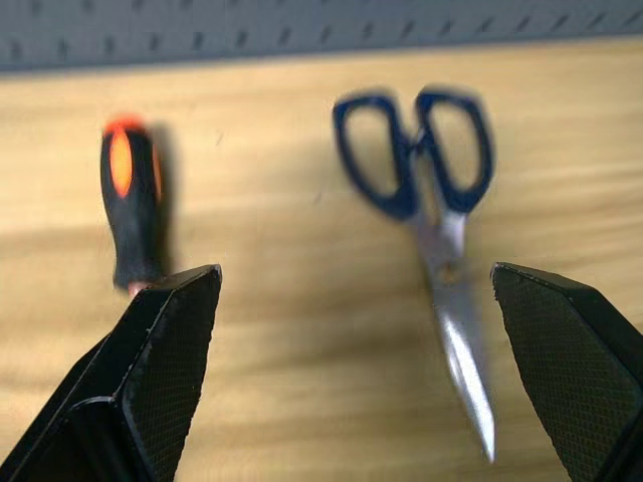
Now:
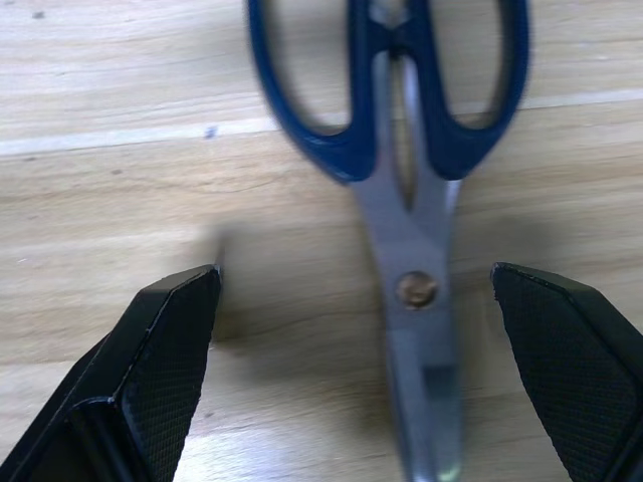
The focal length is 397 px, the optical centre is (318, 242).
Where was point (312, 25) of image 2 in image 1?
[371, 141]
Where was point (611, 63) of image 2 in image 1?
[542, 155]
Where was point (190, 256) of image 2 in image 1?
[311, 264]
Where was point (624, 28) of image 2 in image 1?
[546, 137]
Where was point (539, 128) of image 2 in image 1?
[506, 190]
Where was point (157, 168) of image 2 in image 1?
[288, 217]
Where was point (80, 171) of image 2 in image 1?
[244, 220]
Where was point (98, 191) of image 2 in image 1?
[255, 230]
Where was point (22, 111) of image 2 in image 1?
[210, 189]
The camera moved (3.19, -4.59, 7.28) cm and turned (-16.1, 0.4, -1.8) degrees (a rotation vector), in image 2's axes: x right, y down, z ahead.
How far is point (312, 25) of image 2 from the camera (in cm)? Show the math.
In image 1: (371, 141)
Lens distortion: small
Corrected for the turn = (371, 141) rotated by (16.1, -0.4, 1.8) degrees = (380, 12)
Shift in x = 380 − 312 = 68 px
Pixels from centre = 380 − 318 = 62 px
Depth = (focal length × move right − pixels from centre × move ahead) / shift = (397 × 3.19 − 62 × 7.28) / 68 = (1266.43 − 451.36) / 68 = 815.07 / 68 = 12.0 cm
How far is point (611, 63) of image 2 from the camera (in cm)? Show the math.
In image 1: (542, 155)
Lens distortion: small
Corrected for the turn = (542, 155) rotated by (16.1, -0.4, 1.8) degrees = (567, 36)
Shift in x = 567 − 611 = -44 px
Pixels from centre = 567 − 318 = 249 px
Depth = (focal length × move right − pixels from centre × move ahead) / shift = (397 × 3.19 − 249 × 7.28) / (-44) = (1266.43 − 1812.72) / (-44) = -546.29 / (-44) = 12.4 cm
